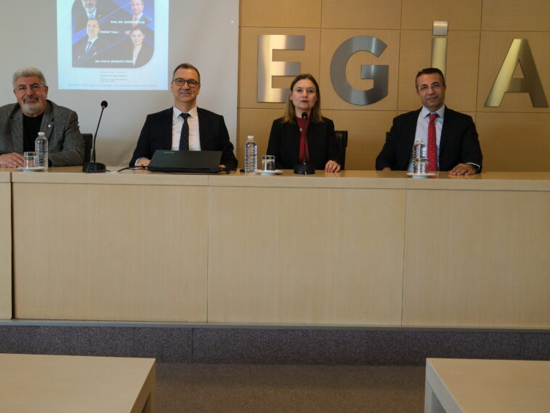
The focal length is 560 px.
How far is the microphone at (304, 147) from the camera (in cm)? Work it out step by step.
Edges: (304, 113), (304, 174)
Actual size parallel to the image plane ≈ 31.7 cm
Size in the image = 174 - 113 = 61 px
Depth = focal length × actual size / size in the image = 560 × 31.7 / 61 = 291.0 cm
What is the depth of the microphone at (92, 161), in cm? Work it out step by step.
Edges: (102, 101), (99, 172)
Actual size parallel to the image plane ≈ 36.6 cm
Size in the image = √((102 - 99)² + (172 - 101)²) = 71 px
Depth = focal length × actual size / size in the image = 560 × 36.6 / 71 = 288.7 cm
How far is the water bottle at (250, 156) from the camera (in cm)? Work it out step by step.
Edges: (251, 135), (250, 173)
Actual size parallel to the image plane ≈ 19.6 cm
Size in the image = √((251 - 250)² + (173 - 135)²) = 38 px
Depth = focal length × actual size / size in the image = 560 × 19.6 / 38 = 288.8 cm
